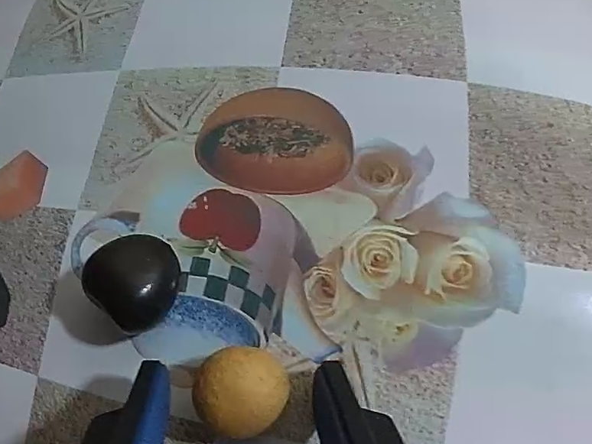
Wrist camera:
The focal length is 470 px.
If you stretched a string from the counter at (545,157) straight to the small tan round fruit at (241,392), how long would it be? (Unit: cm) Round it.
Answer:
~12cm
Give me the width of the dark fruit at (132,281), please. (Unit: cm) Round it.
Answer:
~3cm
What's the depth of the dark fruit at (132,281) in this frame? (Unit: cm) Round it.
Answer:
~13cm
